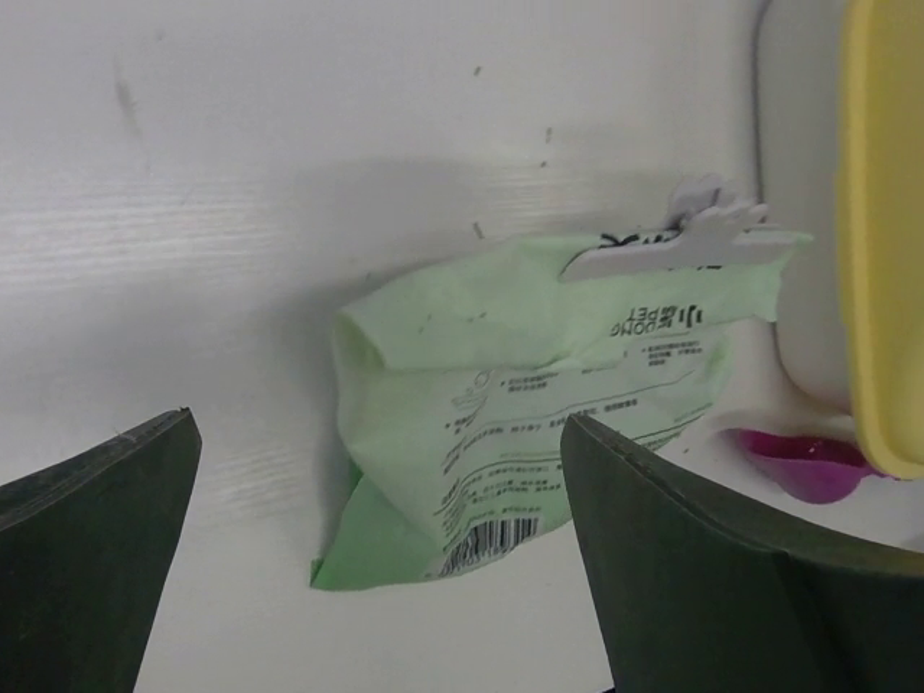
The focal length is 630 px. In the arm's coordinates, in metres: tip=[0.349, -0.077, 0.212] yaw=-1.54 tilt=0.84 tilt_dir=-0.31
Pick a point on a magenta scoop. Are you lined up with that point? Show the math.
Magenta scoop: at (819, 468)
Spot straight below the gripper: (263, 345)
Offset right in the image ~ 0.368 m
Offset up in the image ~ -0.093 m
Image right, in the arm's axes = (cos(yaw), sin(yaw)) = (cos(-1.54), sin(-1.54)) = (0.031, -1.000)
Image up, in the arm's axes = (-sin(yaw), cos(yaw)) = (1.000, 0.031)
Move = offset right * image right + offset up * image up = 0.368 * (0.031, -1.000) + (-0.093) * (1.000, 0.031) = (-0.082, -0.371) m
New position = tip + move = (0.349, -0.077) + (-0.082, -0.371) = (0.267, -0.448) m
Distance to move = sqrt((-0.082)**2 + (-0.371)**2) = 0.380 m
Lined up (within 0.02 m)? 0.380 >= 0.02, so no
